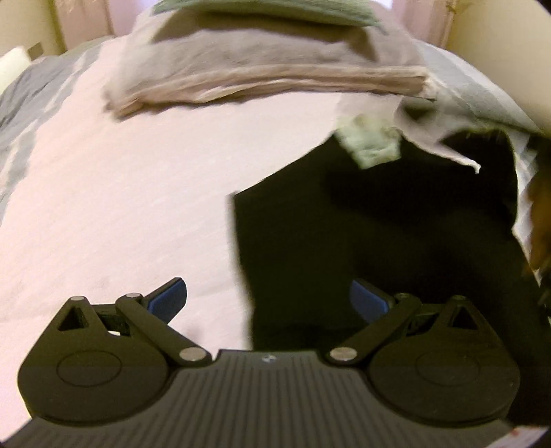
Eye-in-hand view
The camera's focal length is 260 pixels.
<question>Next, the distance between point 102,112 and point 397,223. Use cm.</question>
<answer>57.6</answer>
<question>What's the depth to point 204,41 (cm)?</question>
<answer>36.3</answer>
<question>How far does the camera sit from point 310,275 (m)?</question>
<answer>0.251</answer>
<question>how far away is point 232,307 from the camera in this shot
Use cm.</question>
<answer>23.5</answer>
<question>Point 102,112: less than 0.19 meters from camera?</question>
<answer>no</answer>
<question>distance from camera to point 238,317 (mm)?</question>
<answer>229</answer>
